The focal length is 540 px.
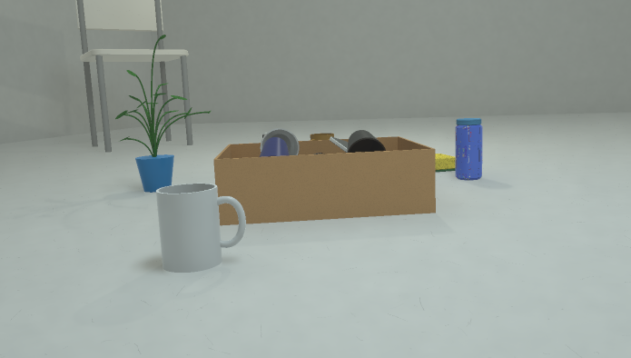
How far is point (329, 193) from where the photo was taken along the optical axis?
980mm

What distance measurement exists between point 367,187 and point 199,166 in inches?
38.29

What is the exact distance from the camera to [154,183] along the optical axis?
1.350 m

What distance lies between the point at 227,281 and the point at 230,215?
303 mm

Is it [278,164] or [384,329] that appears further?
[278,164]

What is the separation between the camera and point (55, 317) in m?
0.591

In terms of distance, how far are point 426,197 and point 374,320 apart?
0.485m

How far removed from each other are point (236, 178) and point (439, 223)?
14.36 inches

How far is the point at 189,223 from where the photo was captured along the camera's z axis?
0.712m

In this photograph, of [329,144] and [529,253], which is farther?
[329,144]

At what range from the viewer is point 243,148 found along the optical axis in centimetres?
125.1

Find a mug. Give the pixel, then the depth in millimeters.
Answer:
(193,226), 714 millimeters

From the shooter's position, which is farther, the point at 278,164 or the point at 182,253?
the point at 278,164

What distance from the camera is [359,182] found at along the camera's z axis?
38.60 inches

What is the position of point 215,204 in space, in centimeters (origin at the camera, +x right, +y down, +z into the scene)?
(-13.6, 3.5, 73.8)

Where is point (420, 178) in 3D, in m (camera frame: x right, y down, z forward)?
(0.194, -0.001, 0.987)

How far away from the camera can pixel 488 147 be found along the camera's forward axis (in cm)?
203.5

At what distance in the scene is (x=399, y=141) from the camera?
1257mm

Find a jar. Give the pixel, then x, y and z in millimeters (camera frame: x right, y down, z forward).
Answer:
(468,149), at (378, -73, 1317)
